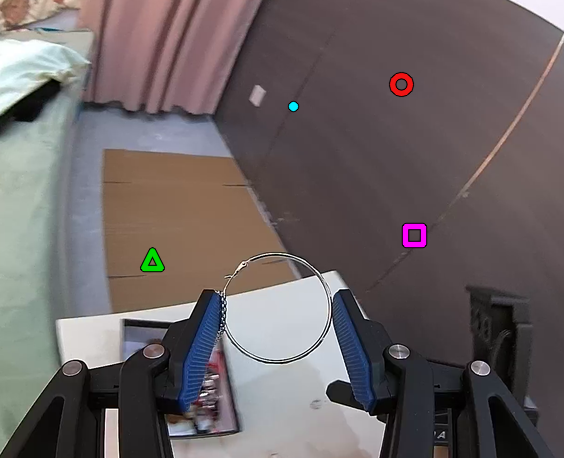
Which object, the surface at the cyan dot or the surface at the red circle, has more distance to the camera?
the surface at the cyan dot
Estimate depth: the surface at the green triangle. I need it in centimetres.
85.7 cm
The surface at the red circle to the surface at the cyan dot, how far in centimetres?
49.5 cm
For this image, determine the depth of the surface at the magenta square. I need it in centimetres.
73.3 cm
